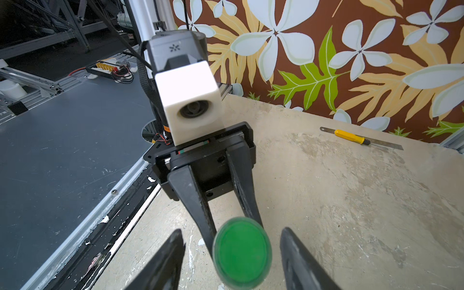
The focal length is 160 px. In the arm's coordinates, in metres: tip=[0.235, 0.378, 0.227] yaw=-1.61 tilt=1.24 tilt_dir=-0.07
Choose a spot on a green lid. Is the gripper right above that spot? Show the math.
Green lid: at (242, 251)
Where the gripper would land: (232, 237)
Error right in the image ≈ 0.006 m
Error up in the image ≈ -0.006 m
Image right, in the arm's axes = (cos(yaw), sin(yaw)) = (cos(-1.61), sin(-1.61)) = (-0.039, -0.999)
Image up, in the arm's axes = (-sin(yaw), cos(yaw)) = (0.999, -0.039)
Move = error right × image right + error up × image up = 0.006 × (-0.039, -0.999) + (-0.006) × (0.999, -0.039) = (-0.006, -0.006) m
New position = tip + move = (0.235, 0.378) + (-0.006, -0.006) = (0.229, 0.372) m
Length of the move = √((-0.006)² + (-0.006)²) = 0.008 m
Lined up (within 0.02 m)? 0.008 < 0.02, so yes
